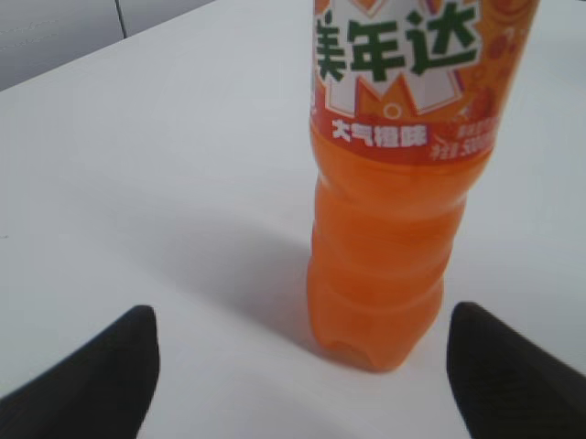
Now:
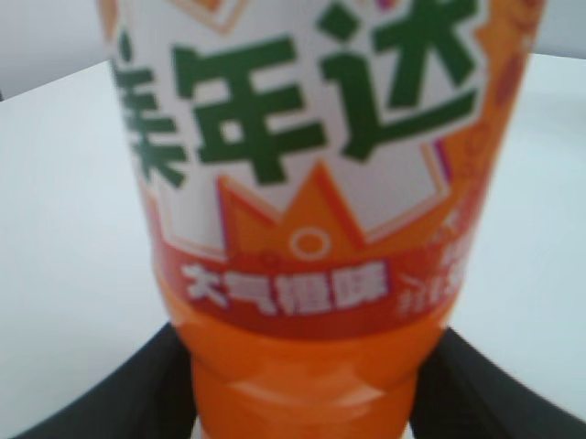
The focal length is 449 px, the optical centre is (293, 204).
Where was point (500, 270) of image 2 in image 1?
[504, 193]
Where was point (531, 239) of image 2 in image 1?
[538, 173]
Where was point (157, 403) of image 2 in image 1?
on the gripper
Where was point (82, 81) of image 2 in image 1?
[185, 23]
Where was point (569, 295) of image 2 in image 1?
[555, 215]
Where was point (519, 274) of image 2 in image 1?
[519, 198]
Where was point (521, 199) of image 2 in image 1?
[540, 143]
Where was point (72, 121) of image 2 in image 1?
[180, 57]
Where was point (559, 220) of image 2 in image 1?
[568, 162]
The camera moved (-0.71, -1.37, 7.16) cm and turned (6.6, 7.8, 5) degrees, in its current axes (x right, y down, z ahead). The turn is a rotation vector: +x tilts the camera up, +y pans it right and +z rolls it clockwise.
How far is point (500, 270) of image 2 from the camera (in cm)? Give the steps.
Same point in image 1: (504, 193)
Lens distortion: small
Corrected for the turn = (504, 193) rotated by (-6.6, -7.8, -5) degrees = (434, 229)
Disparity in x = 434 − 500 = -66 px
Pixels from centre = 434 − 293 = 141 px
Depth = (focal length × move right − pixels from centre × move ahead) ÷ disparity = (449 × (-0.71) − 141 × 7.16) ÷ (-66) = (-318.79 − 1009.56) ÷ (-66) = -1328.35 ÷ (-66) = 20.1 cm
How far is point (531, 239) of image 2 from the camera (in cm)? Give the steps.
Same point in image 1: (538, 173)
Lens distortion: small
Corrected for the turn = (538, 173) rotated by (-6.6, -7.8, -5) degrees = (462, 208)
Disparity in x = 462 − 531 = -69 px
Pixels from centre = 462 − 293 = 169 px
Depth = (focal length × move right − pixels from centre × move ahead) ÷ disparity = (449 × (-0.71) − 169 × 7.16) ÷ (-69) = (-318.79 − 1210.04) ÷ (-69) = -1528.83 ÷ (-69) = 22.2 cm
